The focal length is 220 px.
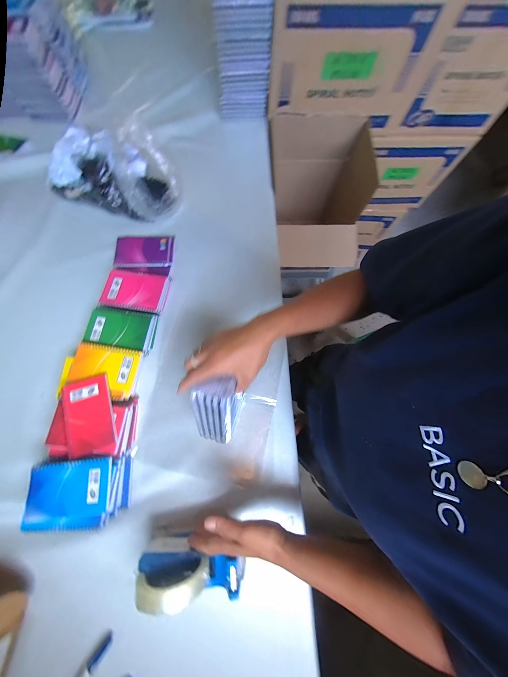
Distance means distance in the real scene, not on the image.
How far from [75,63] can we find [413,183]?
1.26 metres

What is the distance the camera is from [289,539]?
0.32m

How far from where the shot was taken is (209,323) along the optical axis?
537 millimetres

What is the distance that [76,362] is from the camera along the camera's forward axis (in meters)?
0.45

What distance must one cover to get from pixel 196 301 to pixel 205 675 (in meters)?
0.66

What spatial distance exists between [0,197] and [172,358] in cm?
70.1

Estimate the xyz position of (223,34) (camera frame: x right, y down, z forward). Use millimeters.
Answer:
(-77, -754, 554)

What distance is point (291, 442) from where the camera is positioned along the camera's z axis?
17.63 inches

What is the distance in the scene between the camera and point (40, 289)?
0.58 metres

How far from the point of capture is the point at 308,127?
71.3cm

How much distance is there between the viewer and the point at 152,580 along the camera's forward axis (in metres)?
0.32

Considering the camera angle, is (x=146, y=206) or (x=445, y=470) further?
(x=146, y=206)

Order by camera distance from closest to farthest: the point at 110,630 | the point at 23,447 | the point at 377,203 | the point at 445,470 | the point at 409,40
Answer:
the point at 445,470
the point at 110,630
the point at 23,447
the point at 409,40
the point at 377,203

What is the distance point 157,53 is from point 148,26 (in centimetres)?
9.1

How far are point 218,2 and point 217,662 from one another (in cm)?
131.6

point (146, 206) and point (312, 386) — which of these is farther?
point (146, 206)

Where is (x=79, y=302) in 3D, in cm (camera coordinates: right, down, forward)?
(-44.9, -9.2, 57.6)

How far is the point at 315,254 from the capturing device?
848 mm

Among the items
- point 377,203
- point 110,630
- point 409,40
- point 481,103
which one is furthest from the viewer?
point 377,203

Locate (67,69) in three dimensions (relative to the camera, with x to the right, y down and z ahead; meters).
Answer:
(-0.547, -0.788, 0.655)

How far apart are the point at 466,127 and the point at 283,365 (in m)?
1.02

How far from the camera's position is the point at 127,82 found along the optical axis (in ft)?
3.04

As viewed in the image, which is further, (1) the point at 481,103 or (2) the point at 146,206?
(1) the point at 481,103
